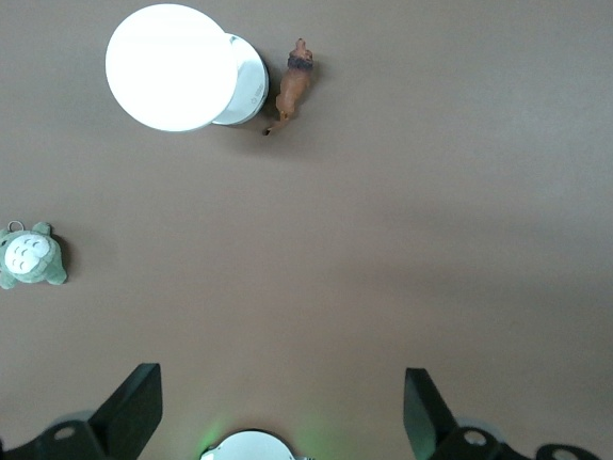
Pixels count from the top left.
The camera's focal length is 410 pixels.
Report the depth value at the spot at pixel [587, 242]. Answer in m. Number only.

0.622

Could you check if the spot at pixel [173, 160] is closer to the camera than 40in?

Yes.

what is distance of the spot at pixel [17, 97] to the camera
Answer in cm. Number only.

60.4

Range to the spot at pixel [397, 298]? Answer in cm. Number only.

65.1

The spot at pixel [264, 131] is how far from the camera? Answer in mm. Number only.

601

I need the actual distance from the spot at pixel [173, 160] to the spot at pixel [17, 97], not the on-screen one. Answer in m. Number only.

0.242

